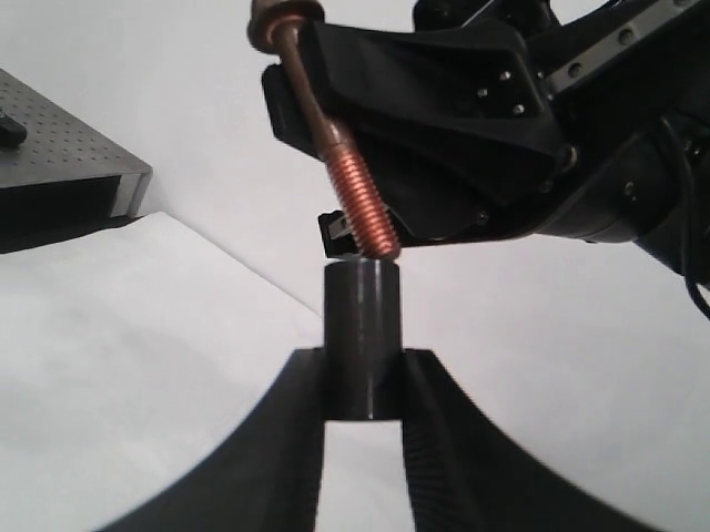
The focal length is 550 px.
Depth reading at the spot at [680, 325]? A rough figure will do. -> I'd estimate 61cm.
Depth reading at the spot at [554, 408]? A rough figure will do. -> I'd estimate 69cm.
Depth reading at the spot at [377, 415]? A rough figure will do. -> I'd estimate 11cm.
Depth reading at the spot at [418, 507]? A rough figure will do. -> I'd estimate 10cm.
